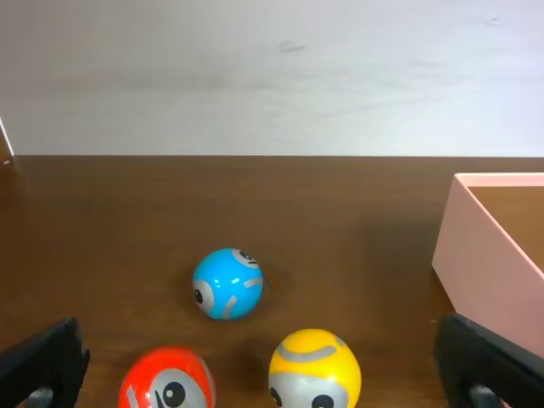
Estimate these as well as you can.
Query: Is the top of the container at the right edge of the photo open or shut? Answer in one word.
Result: Open
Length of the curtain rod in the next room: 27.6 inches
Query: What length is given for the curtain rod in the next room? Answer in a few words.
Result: 27.6 inches
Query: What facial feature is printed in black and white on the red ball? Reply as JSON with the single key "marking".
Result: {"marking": "eye"}
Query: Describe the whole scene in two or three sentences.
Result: Three shiny balls, one blue, one red and one yellow, sit on a dark brown surface in front of a pale wall. Part of a pink box is visible on the right. Two black gripper fingers reach in from the lower corners.
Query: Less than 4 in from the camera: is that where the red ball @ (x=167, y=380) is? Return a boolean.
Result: False
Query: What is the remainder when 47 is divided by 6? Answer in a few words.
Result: The remainder is 5
